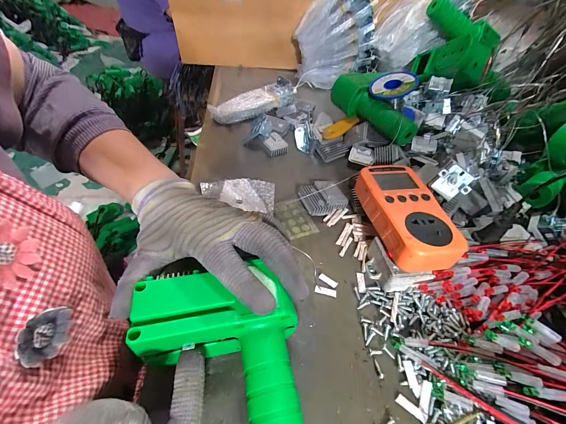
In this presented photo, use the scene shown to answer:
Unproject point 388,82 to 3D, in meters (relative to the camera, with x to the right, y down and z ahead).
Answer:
(0.159, -0.196, 0.398)

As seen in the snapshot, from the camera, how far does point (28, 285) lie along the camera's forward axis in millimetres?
164

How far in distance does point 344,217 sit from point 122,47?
2677 millimetres

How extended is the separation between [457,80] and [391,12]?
0.240 metres

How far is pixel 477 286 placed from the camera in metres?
0.250

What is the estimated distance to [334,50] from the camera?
56.6 cm

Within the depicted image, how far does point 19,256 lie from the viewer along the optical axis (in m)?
0.162

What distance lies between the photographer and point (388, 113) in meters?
0.373

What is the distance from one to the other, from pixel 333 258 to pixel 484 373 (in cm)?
15.5

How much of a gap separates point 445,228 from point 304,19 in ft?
1.730

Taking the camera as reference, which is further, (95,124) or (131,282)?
(95,124)

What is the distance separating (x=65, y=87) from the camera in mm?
287

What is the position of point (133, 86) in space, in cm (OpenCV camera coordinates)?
(-91.0, -76.7, 161.0)

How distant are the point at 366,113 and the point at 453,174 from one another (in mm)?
179

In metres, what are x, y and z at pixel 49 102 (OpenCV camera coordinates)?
(-0.236, -0.111, 0.268)

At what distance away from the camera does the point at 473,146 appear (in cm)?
35.7

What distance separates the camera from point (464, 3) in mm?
487

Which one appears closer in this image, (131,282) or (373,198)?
(131,282)

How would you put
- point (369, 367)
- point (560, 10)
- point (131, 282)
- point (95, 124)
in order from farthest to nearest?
point (560, 10) > point (95, 124) > point (369, 367) > point (131, 282)

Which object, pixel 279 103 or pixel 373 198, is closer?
pixel 373 198

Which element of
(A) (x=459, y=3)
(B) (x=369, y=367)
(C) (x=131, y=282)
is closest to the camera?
(C) (x=131, y=282)

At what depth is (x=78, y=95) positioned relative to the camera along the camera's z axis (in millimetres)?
291

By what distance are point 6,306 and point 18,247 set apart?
34mm
